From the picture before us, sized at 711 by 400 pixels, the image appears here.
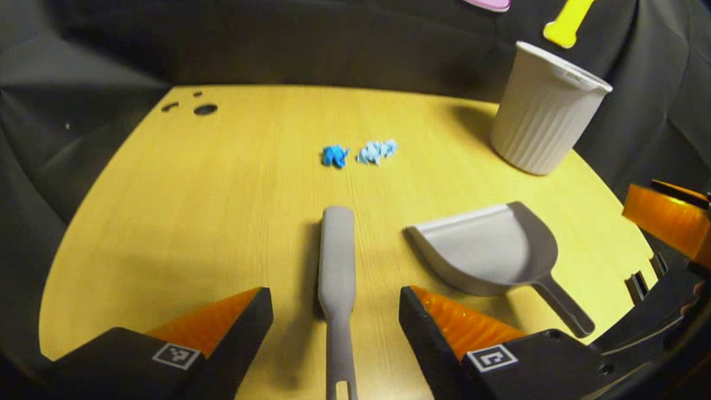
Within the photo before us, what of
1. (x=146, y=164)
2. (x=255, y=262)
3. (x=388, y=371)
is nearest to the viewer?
(x=388, y=371)

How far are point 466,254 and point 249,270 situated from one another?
0.901ft

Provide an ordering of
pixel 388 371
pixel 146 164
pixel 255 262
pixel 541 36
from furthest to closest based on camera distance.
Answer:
pixel 541 36, pixel 146 164, pixel 255 262, pixel 388 371

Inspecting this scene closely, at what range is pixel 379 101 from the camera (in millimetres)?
650

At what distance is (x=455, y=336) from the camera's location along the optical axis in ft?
0.336

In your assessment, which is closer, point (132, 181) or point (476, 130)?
point (132, 181)

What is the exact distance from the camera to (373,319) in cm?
27.9

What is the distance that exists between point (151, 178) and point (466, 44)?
27.83 inches

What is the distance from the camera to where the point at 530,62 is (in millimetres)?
364

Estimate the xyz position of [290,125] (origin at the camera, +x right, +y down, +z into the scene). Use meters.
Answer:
(-0.129, -0.165, 0.516)

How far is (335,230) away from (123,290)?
277 mm

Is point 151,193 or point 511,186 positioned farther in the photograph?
point 511,186

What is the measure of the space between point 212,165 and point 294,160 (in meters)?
0.137

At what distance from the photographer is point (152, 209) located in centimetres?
32.1

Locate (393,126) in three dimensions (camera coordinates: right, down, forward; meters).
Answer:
(0.082, -0.177, 0.569)

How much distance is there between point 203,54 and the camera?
0.463m

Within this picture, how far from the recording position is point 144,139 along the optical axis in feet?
1.370

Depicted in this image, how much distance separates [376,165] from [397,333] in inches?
12.08

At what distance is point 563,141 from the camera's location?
1.365ft

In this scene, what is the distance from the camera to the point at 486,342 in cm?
9.1

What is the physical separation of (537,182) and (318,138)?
467mm

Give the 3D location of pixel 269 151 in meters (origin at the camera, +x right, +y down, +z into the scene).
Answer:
(-0.148, -0.092, 0.450)

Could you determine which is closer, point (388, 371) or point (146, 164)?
point (388, 371)
